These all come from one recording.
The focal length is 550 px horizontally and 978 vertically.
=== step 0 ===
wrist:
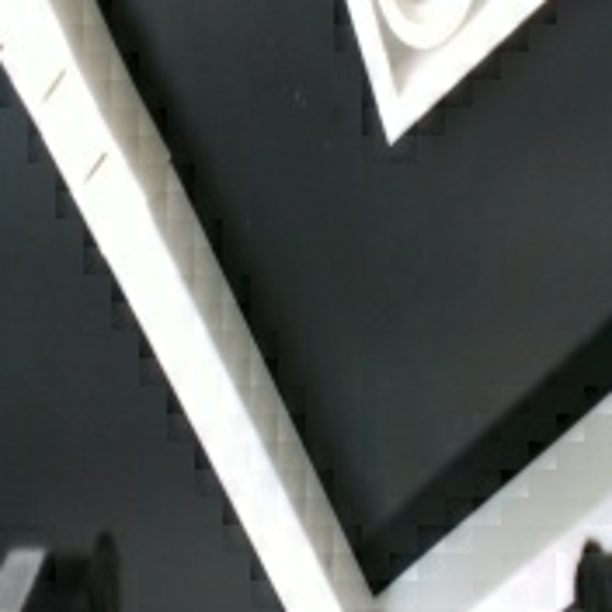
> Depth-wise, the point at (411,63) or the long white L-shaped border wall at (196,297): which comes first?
point at (411,63)
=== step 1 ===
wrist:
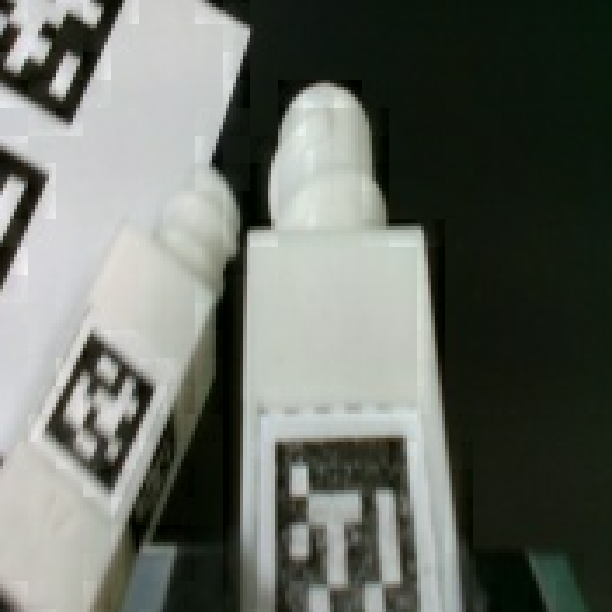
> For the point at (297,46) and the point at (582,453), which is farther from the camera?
point at (297,46)
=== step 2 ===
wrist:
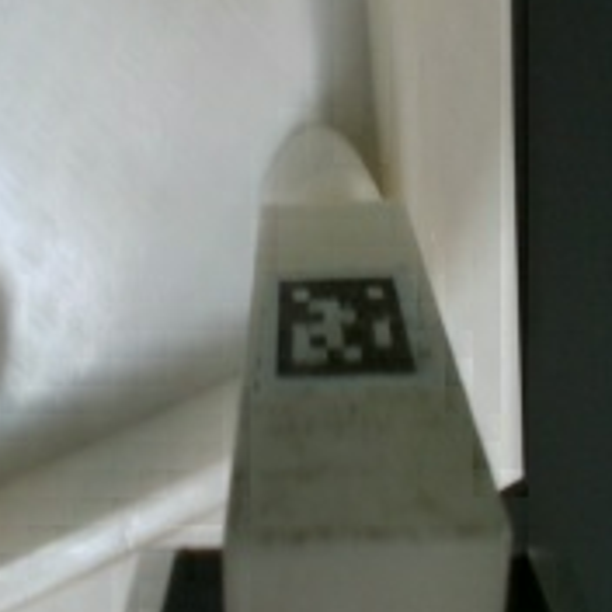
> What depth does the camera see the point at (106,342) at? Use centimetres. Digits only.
15.1
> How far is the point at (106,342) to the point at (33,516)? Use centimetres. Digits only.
3.0
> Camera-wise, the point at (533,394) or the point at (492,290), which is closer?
point at (492,290)
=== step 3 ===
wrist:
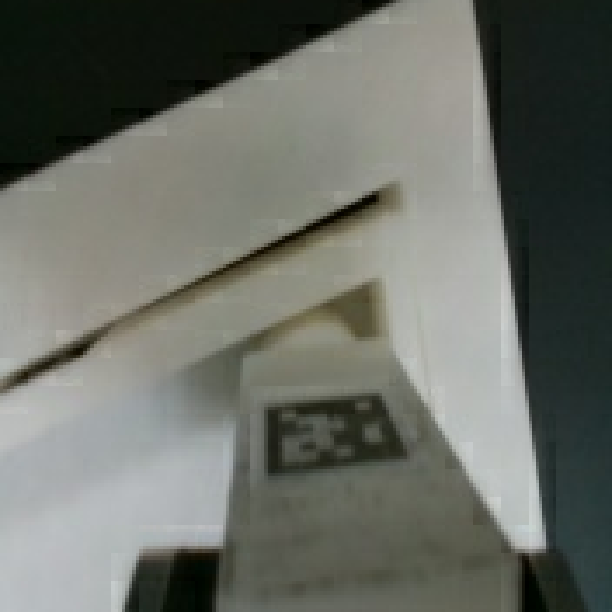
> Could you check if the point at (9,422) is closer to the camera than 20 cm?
Yes.
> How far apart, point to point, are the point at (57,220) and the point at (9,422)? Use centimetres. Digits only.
2.5
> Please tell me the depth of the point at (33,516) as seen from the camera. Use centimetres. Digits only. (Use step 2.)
13.8
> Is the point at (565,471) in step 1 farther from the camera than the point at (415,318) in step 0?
No.
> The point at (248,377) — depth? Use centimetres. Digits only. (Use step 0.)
21.9
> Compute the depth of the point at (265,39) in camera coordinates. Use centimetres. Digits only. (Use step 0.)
20.3
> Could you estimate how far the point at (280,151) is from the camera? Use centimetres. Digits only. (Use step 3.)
10.8
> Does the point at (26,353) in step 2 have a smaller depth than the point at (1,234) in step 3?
No.
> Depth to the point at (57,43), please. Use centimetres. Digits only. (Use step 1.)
21.3
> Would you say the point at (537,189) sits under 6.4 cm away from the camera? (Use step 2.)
No.
